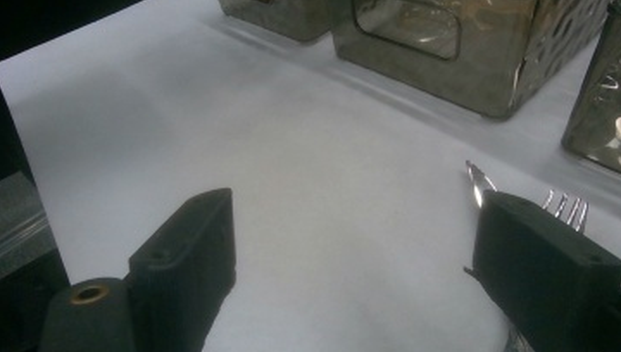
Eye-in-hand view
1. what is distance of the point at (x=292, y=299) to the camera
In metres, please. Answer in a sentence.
Relative to the camera, the point at (x=292, y=299) sits at a depth of 0.174 m.
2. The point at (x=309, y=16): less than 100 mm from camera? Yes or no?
No.
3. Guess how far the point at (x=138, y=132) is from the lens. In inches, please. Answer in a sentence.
The z-distance from the camera to the point at (x=138, y=132) is 11.6 in.
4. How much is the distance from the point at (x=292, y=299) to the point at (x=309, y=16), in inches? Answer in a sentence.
Taking depth into account, the point at (x=292, y=299) and the point at (x=309, y=16) are 9.4 in apart.
